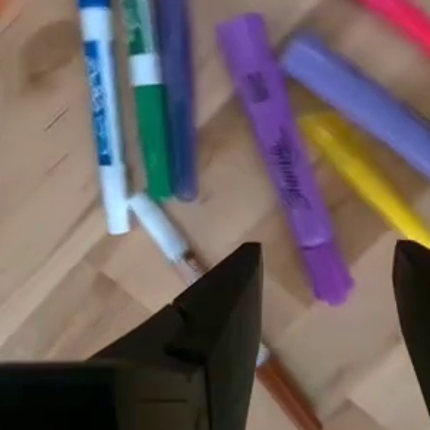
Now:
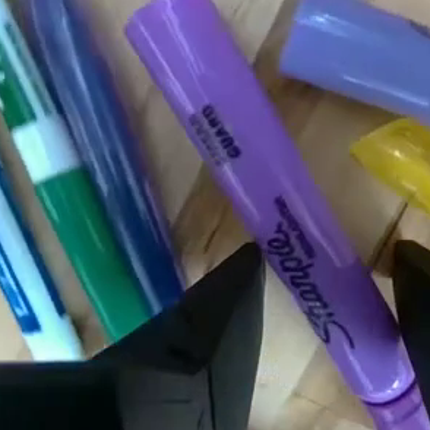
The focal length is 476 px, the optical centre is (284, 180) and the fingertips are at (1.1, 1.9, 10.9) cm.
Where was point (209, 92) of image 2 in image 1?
[253, 67]
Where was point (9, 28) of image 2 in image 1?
[149, 2]
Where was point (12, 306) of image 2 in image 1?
[99, 148]
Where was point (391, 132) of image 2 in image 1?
[321, 118]
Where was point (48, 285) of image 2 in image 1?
[122, 144]
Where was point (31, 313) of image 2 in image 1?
[108, 155]
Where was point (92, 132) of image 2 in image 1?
[175, 68]
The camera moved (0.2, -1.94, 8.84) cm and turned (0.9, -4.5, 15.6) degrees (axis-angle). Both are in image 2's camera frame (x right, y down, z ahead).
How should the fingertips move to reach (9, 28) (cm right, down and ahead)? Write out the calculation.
Same point in image 1: (149, 2)
Lens distortion: small
Without the rotation = (149, 2) rotated by (-0.9, 4.5, -15.6) degrees = (148, 51)
Parallax in x = 148 - 9 = 139 px
Pixels from centre = 148 - 284 = -136 px
Depth = (focal length * move right - pixels from centre * move ahead) / parallax = (476 * 0.2 - (-136) * 8.84) / 139 = (95.2 - (-1202.24)) / 139 = 1297.44 / 139 = 9.3 cm
Right of the camera = (x - centre x) * depth / focal length = (9 - 284) * 9.3 / 476 = -5.4 cm
Down from the camera = (y - centre y) * depth / focal length = (28 - 180) * 9.3 / 476 = -3.0 cm
From the fingertips = (right, down, depth) - fingertips = (-5.4, -3.0, 9.3) - (1.1, 1.9, 10.9) = (-6.5, -4.9, -1.6) cm
Would the fingertips close on that exact spot? no
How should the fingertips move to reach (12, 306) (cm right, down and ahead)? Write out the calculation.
Same point in image 1: (99, 148)
Lens distortion: small
Without the rotation = (99, 148) rotated by (-0.9, 4.5, -15.6) degrees = (140, 201)
Parallax in x = 140 - 12 = 128 px
Pixels from centre = 140 - 284 = -144 px
Depth = (focal length * move right - pixels from centre * move ahead) / parallax = (476 * 0.2 - (-144) * 8.84) / 128 = (95.2 - (-1272.96)) / 128 = 1368.16 / 128 = 10.7 cm
Right of the camera = (x - centre x) * depth / focal length = (12 - 284) * 10.7 / 476 = -6.1 cm
Down from the camera = (y - centre y) * depth / focal length = (306 - 180) * 10.7 / 476 = 2.8 cm
From the fingertips = (right, down, depth) - fingertips = (-6.1, 2.8, 10.7) - (1.1, 1.9, 10.9) = (-7.2, 0.9, -0.2) cm
Would the fingertips close on that exact spot? no
